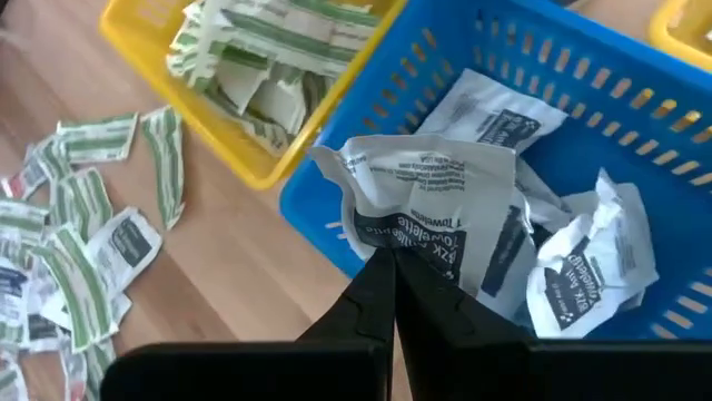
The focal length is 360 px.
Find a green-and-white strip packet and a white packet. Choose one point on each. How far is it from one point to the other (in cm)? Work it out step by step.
Green-and-white strip packet: pixel (161, 129), depth ≈ 24.9 cm
White packet: pixel (485, 113), depth ≈ 16.3 cm
Offset in the image plane ≈ 19.6 cm
Depth offset = 24.9 − 16.3 = 8.6 cm
Distance = √(offset in the image plane² + depth offset²) = √(19.6² + 8.6²) = 21.4 cm
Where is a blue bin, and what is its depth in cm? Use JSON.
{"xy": [634, 96], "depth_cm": 11.7}
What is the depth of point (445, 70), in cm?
16.6
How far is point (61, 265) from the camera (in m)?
0.26
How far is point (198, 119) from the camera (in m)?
0.17
